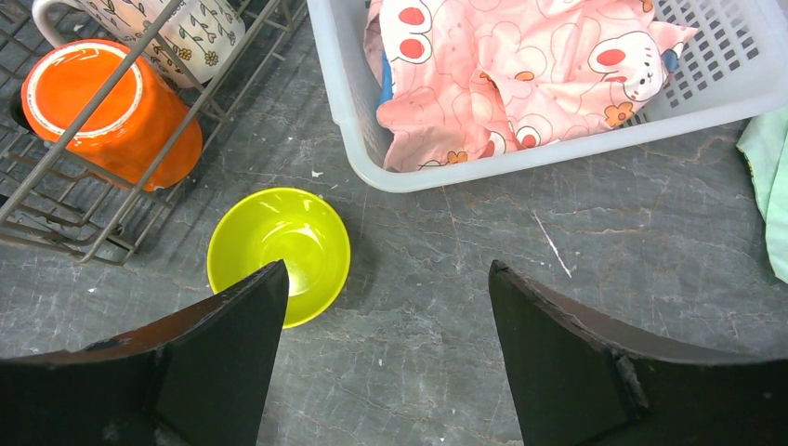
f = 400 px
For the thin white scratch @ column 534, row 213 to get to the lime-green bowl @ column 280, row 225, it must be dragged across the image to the left.
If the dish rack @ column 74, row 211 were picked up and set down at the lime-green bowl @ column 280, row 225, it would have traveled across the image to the right.
